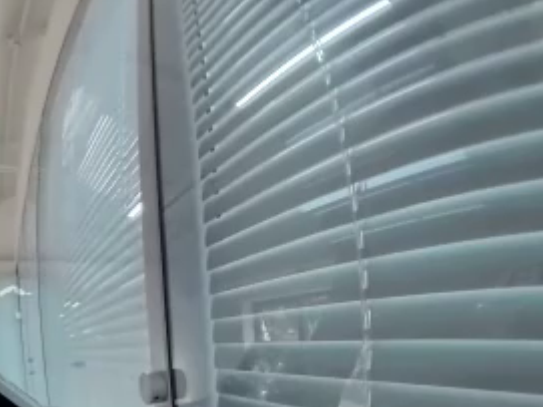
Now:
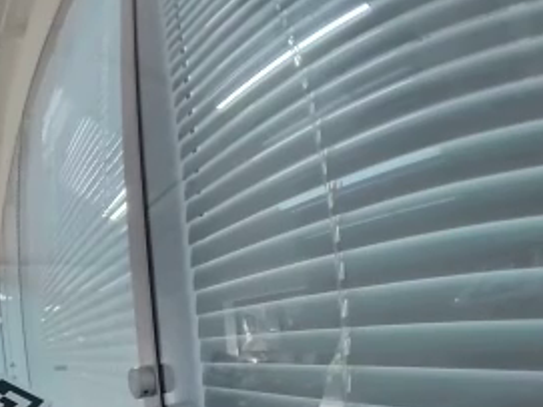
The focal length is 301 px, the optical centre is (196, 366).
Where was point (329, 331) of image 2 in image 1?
[350, 343]
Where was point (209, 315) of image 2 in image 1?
[225, 320]
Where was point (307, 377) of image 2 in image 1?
[325, 388]
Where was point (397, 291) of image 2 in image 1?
[422, 301]
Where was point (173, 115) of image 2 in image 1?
[191, 113]
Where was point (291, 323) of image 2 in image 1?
[312, 329]
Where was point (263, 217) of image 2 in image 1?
[283, 219]
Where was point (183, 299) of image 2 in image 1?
[198, 303]
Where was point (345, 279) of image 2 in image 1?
[369, 288]
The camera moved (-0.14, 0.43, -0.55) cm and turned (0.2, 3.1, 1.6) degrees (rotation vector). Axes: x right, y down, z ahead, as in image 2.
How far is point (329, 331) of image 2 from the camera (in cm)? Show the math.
Match in image 1: (350, 343)
Lens distortion: too large to triangulate
Depth ≈ 18.3 cm
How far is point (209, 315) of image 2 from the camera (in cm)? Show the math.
Match in image 1: (225, 320)
Lens distortion: small
With the camera's turn undone = (225, 320) rotated by (-0.2, -3.1, -1.6) degrees = (207, 321)
Shift in y = 321 − 315 = 6 px, too small to triangulate
Depth ≈ 27.3 cm
